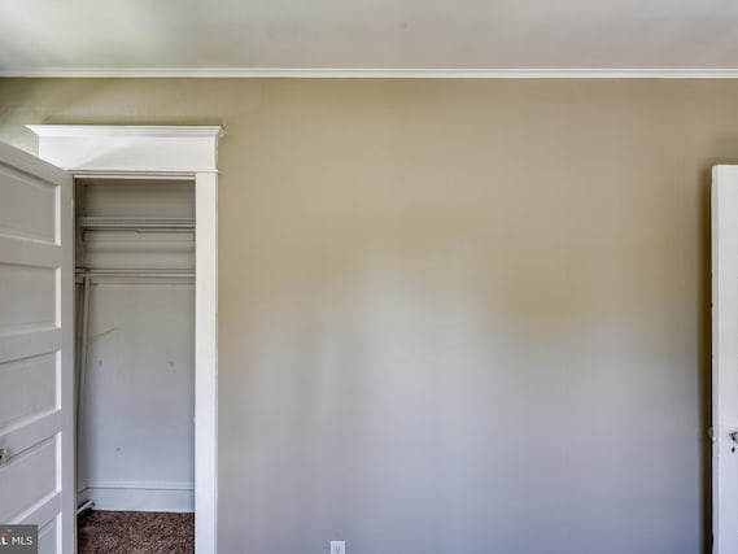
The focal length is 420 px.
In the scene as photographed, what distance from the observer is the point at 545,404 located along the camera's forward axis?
2.11 metres

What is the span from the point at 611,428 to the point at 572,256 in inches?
34.7

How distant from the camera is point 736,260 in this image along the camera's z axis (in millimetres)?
1974

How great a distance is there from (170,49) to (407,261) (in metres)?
1.48

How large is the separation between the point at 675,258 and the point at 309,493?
2175mm

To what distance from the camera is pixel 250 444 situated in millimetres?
2089

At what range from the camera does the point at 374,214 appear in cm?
212

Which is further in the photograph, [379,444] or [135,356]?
[135,356]

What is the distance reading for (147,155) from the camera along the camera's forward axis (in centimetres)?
207

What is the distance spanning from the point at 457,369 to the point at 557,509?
2.80 ft

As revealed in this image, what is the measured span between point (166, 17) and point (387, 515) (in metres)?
2.44

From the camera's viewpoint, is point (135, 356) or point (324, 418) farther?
point (135, 356)

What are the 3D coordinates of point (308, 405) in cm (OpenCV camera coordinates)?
(-31, 64, 210)

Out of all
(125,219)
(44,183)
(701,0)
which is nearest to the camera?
(701,0)

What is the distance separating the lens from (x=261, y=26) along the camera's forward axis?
1.74m

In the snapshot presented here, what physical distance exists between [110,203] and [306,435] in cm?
211

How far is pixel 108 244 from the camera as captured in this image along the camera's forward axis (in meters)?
2.88

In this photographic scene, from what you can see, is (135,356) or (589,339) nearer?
(589,339)

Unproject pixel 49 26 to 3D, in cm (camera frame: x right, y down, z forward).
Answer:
(-134, -105, 174)

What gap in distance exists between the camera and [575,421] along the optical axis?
83.2 inches

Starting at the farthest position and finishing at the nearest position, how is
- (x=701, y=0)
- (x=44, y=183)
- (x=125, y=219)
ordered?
(x=125, y=219)
(x=44, y=183)
(x=701, y=0)

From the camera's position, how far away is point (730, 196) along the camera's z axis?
77.6 inches

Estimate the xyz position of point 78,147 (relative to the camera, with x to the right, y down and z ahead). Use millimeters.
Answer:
(-1435, -640, 2056)
